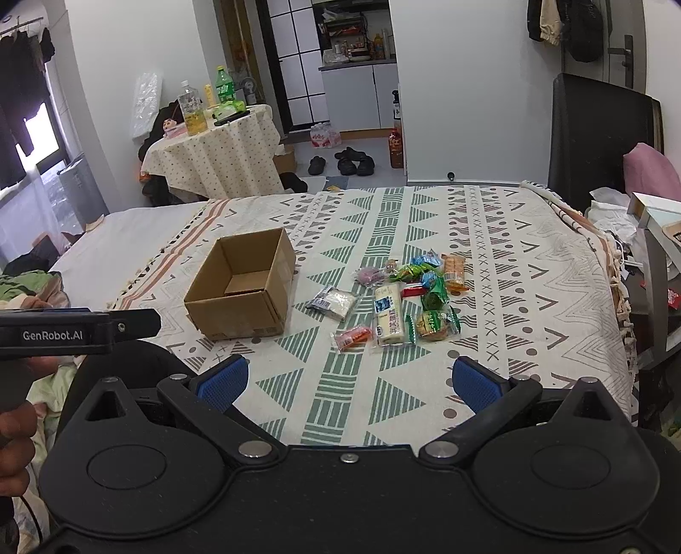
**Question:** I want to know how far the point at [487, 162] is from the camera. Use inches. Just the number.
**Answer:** 64.2

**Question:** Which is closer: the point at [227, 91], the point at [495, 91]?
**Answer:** point at [227, 91]

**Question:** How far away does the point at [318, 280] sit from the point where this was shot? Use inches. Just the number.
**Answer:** 24.5

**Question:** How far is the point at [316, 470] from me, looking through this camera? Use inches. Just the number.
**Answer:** 2.0

